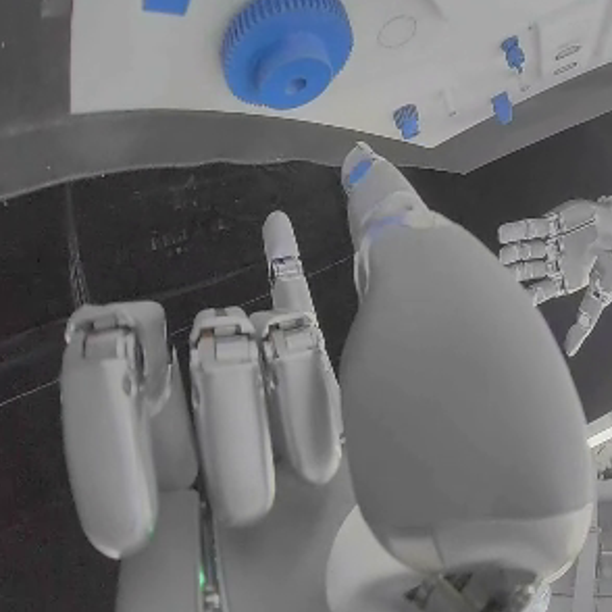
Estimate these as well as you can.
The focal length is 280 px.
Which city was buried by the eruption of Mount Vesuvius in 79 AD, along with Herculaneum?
Pompeii was buried by the eruption along with Herculaneum.
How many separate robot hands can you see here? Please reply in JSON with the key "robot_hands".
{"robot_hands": 2}
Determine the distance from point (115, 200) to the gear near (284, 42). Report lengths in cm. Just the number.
62.8
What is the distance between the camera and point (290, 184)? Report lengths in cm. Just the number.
76.0
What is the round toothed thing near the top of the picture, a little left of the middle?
It is a blue gear with a hub sticking out of its center.
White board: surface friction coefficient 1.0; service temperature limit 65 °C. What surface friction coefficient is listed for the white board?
The white board's listed surface friction coefficient is 1.0.
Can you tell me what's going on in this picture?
A close-up of a grey robotic hand reaches toward a white surface with blue parts on it, while another robotic hand is visible at the right.
